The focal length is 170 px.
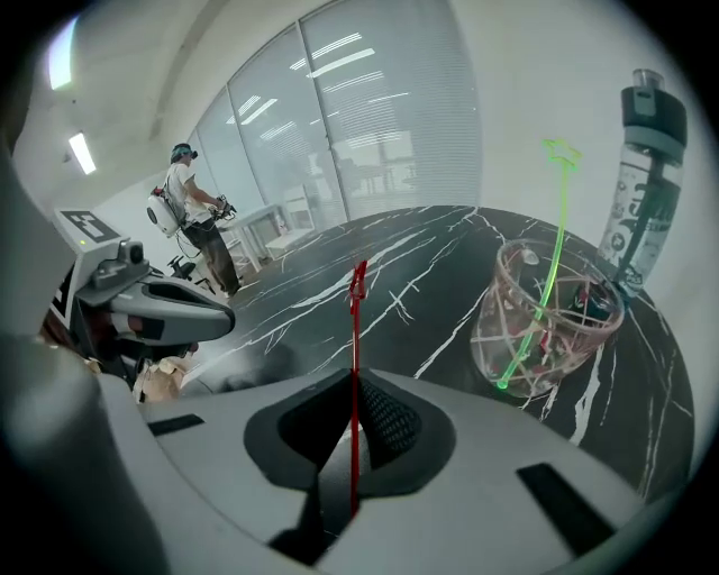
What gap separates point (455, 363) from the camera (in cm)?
12.8

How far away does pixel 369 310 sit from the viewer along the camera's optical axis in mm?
201

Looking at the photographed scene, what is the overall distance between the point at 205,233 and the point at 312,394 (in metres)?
2.105

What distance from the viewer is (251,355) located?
0.589 feet

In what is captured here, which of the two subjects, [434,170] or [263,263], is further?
[263,263]

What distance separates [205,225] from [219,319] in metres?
1.984

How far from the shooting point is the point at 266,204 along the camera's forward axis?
1823 millimetres

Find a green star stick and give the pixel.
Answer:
(558, 248)

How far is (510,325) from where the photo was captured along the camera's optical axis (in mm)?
76

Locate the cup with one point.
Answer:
[545, 320]

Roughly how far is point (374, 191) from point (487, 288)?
1333 millimetres

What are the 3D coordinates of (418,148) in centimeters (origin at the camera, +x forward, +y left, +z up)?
(93.0, -41.2, 93.6)

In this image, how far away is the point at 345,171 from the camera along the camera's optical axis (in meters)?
1.252

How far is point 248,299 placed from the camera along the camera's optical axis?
0.283 m

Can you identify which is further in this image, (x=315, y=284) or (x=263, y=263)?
(x=263, y=263)

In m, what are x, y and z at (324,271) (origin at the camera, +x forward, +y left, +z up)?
(0.298, 0.060, 0.027)

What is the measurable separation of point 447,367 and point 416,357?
0.029m

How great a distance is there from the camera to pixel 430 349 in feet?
0.473

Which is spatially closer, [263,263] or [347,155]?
[347,155]

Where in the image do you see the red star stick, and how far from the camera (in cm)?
(356,372), 10.5 cm
